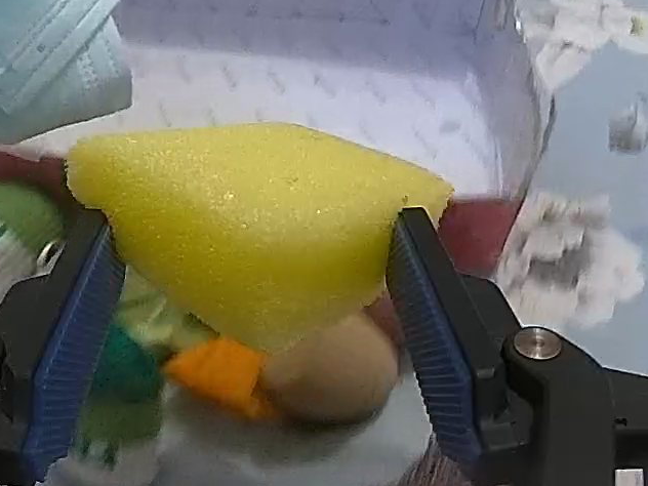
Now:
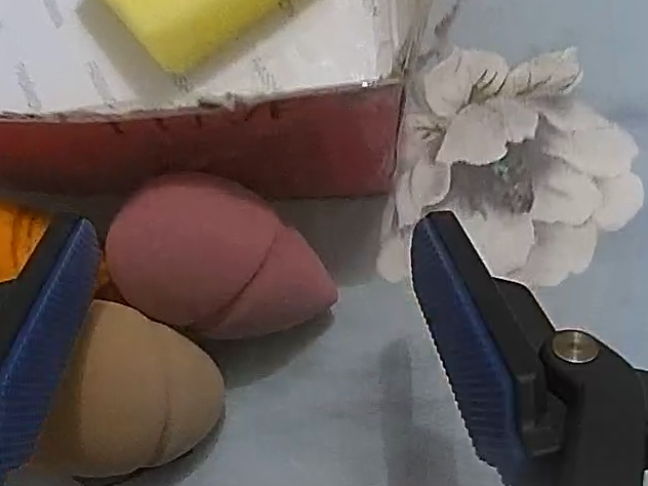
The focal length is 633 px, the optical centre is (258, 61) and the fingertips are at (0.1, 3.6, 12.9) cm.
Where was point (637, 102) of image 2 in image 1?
[644, 229]
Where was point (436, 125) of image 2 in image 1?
[522, 233]
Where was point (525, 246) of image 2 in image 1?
[573, 305]
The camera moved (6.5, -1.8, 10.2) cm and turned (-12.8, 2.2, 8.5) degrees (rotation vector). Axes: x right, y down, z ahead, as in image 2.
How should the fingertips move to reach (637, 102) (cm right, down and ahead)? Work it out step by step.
Match in image 1: (644, 229)
Lens distortion: too large to triangulate
Depth ~ 16.1 cm
Right of the camera ~ 11.1 cm
Down from the camera ~ 1.2 cm
From the fingertips = (right, down, depth) - fingertips = (11.1, 1.2, 16.1) - (0.1, 3.6, 12.9) = (11.0, -2.4, 3.2) cm
Between the fingers? no
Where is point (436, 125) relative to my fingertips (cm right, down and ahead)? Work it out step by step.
Match in image 1: (522, 233)
Lens distortion: too large to triangulate
Depth ~ 17.3 cm
Right of the camera = (x - centre x) * depth / focal length = (436 - 258) * 17.3 / 633 = 4.9 cm
Down from the camera = (y - centre y) * depth / focal length = (125 - 61) * 17.3 / 633 = 1.7 cm
From the fingertips = (right, down, depth) - fingertips = (4.9, 1.7, 17.3) - (0.1, 3.6, 12.9) = (4.8, -1.9, 4.4) cm
Between the fingers? no
